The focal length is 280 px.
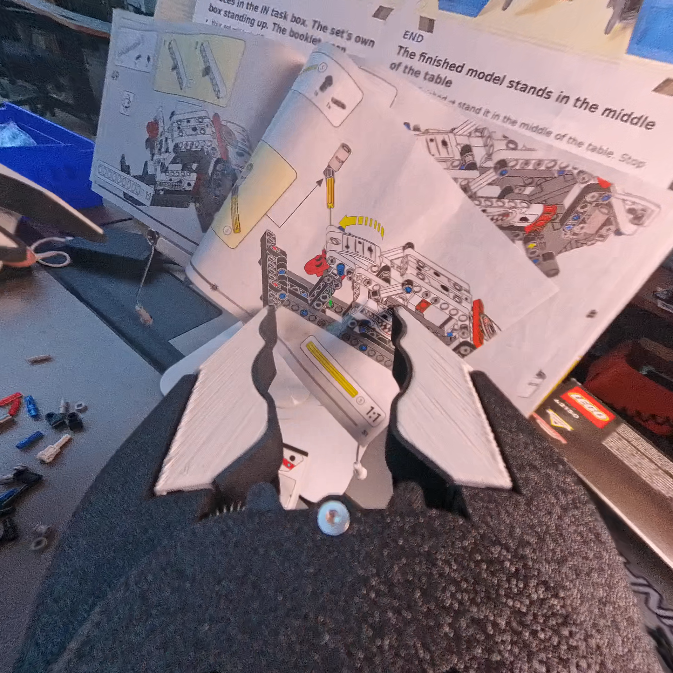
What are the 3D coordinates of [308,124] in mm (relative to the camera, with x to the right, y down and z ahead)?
(-14, -106, 141)

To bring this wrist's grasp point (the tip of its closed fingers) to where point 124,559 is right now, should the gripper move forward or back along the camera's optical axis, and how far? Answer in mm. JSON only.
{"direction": "back", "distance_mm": 103}

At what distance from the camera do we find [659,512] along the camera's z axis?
16.2cm

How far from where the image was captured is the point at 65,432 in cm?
24.7

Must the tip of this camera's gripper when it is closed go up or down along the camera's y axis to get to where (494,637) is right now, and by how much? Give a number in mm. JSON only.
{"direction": "down", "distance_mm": 56}

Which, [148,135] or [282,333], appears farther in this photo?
[148,135]

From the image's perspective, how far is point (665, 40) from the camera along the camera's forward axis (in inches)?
4.41

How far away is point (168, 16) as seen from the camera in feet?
0.641

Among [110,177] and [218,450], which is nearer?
[218,450]

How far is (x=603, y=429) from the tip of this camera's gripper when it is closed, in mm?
214

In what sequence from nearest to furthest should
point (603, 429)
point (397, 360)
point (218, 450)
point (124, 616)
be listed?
point (124, 616) < point (218, 450) < point (397, 360) < point (603, 429)

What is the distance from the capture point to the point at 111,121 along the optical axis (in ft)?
0.720

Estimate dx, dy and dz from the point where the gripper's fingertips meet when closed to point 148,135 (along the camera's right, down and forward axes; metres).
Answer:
(-0.138, -0.133, 0.054)

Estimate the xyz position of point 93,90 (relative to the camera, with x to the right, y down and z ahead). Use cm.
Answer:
(-250.4, -253.3, 290.9)

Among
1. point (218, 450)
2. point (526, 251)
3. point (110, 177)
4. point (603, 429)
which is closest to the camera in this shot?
point (218, 450)

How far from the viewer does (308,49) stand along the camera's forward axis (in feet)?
0.531

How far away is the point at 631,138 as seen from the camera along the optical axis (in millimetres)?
119

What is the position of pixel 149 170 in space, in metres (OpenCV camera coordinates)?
(-0.138, -0.123, 0.209)

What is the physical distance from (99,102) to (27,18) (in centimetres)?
83.5

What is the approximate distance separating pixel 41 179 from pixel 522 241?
0.642 metres

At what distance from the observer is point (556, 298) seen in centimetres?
13.4

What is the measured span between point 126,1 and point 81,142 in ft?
20.905

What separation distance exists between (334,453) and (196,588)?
0.259 metres

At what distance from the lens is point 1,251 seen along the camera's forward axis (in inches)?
4.05

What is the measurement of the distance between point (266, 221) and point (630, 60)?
170mm

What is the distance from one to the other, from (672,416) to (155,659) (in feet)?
7.104

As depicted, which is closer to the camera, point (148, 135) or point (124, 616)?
point (124, 616)
